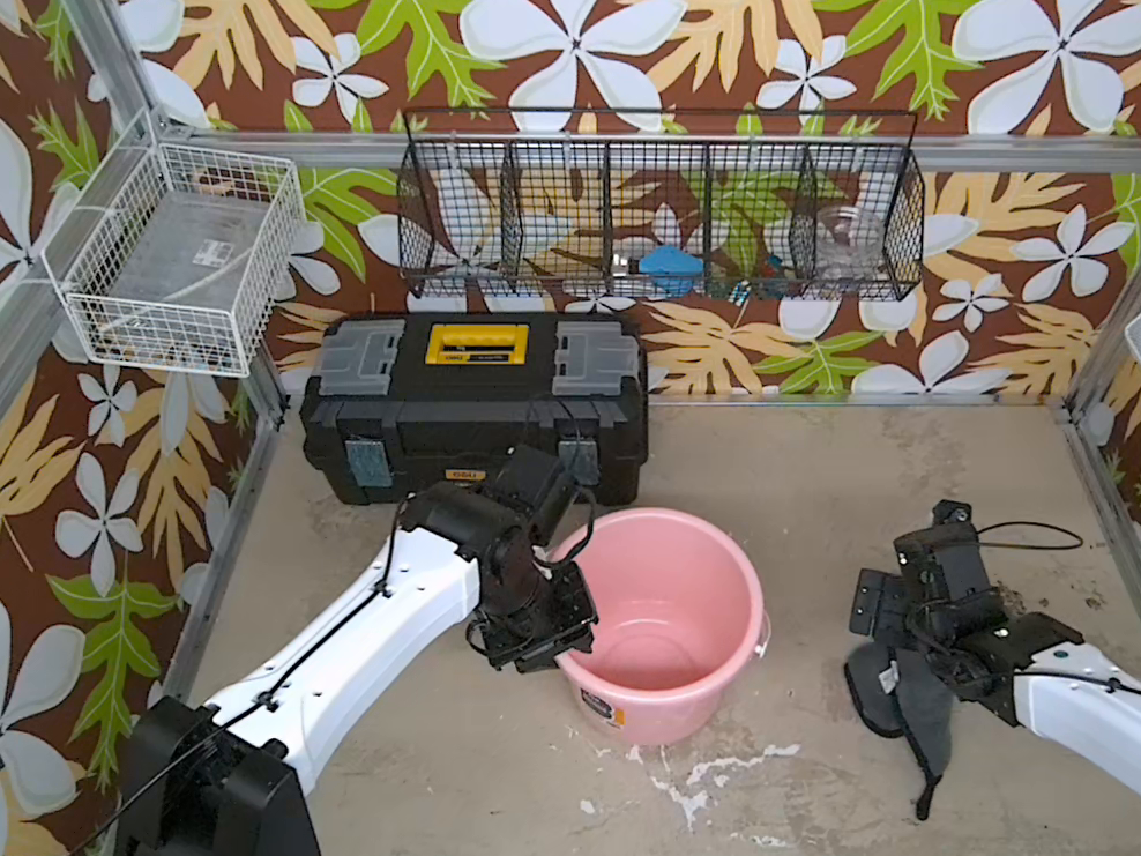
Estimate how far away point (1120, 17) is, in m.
0.854
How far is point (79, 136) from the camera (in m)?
0.842
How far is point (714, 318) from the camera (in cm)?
117.0
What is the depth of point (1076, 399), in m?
1.249
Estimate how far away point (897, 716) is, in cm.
90.2
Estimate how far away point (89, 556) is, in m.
0.853
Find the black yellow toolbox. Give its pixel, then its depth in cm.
(407, 409), 98.3 cm
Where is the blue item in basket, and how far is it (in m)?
(673, 269), 0.962 m
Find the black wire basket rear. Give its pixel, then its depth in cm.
(611, 199), 99.0 cm
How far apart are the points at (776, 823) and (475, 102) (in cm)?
82.7
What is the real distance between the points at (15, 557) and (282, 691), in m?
0.456
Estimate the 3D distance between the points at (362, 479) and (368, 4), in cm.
51.5
